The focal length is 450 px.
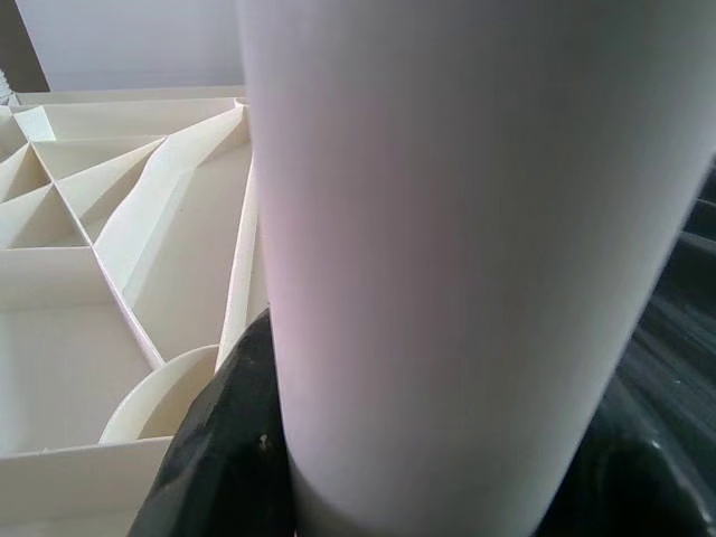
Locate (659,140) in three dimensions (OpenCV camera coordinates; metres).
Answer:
(0.028, -0.012, 0.042)

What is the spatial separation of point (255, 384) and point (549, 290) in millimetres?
40

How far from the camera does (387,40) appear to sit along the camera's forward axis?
3.9 centimetres

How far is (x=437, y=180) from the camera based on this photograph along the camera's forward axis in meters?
0.044

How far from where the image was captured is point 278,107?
48 mm

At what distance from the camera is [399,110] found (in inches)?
1.64

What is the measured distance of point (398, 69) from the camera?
4.0cm

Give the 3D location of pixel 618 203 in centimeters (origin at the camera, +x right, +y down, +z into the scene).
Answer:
(2.6, -0.6, 4.5)

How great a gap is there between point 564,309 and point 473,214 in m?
0.017

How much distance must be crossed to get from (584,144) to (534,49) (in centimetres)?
1.0

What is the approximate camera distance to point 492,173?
4.3 centimetres

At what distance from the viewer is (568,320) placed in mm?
52

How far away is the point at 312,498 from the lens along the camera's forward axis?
6.0 cm

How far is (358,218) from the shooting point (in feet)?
0.158

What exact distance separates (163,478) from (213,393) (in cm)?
1.2

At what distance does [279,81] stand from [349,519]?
5.3 cm

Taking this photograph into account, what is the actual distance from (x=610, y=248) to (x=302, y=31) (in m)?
0.038

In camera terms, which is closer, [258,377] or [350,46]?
[350,46]

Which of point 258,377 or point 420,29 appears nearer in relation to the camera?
point 420,29

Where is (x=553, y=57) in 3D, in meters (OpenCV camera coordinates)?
(0.016, -0.017, 0.037)
